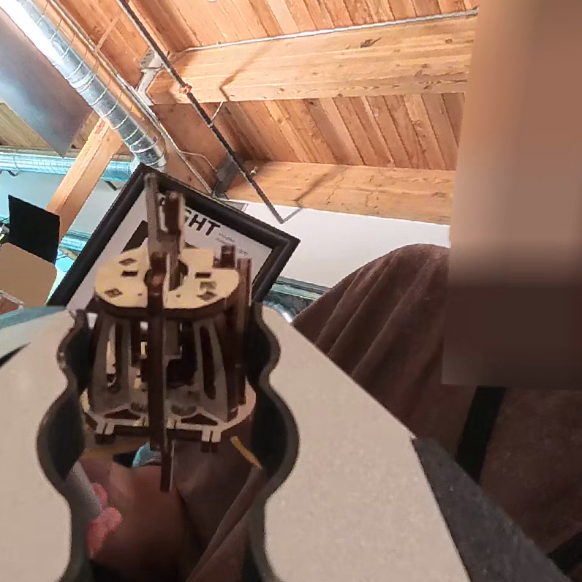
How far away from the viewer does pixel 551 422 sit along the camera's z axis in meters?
0.370

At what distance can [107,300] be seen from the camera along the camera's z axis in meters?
0.125

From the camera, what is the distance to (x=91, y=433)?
0.136 meters

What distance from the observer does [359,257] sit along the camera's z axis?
4.473 meters

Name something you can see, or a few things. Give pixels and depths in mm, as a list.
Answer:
- thin wooden strip (161, 253): 131 mm

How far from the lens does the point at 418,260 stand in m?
0.498

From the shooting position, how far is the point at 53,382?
0.100 metres
